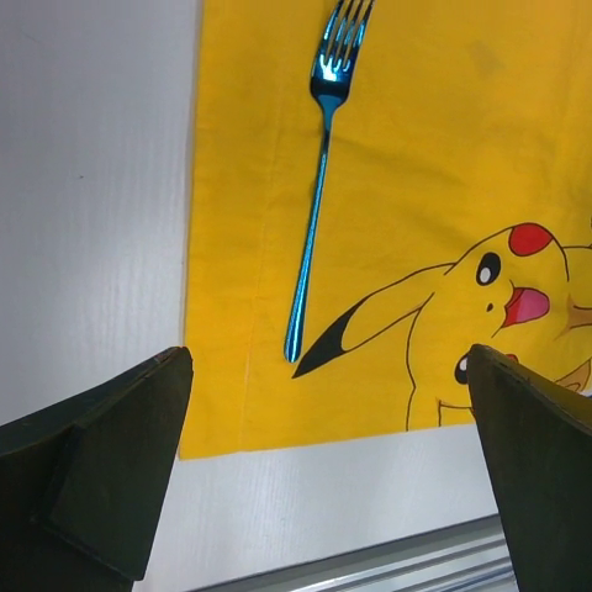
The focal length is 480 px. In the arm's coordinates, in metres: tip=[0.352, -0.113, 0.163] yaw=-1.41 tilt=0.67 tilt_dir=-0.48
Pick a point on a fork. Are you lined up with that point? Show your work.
Fork: at (338, 49)
Where the gripper would land if lowered vertically: (222, 251)
Error right in the picture ≈ 0.068 m
Error up in the picture ≈ 0.105 m
Picture right, in the arm's axes = (cos(yaw), sin(yaw)) = (cos(-1.41), sin(-1.41)) = (0.160, -0.987)
Picture up, in the arm's axes = (-sin(yaw), cos(yaw)) = (0.987, 0.160)
Move = error right * picture right + error up * picture up = 0.068 * (0.160, -0.987) + 0.105 * (0.987, 0.160) = (0.115, -0.050) m
New position = tip + move = (0.352, -0.113) + (0.115, -0.050) = (0.467, -0.163) m
Length of the move = sqrt(0.115^2 + (-0.050)^2) = 0.125 m
Lined up (within 0.02 m)? 0.125 >= 0.02, so no
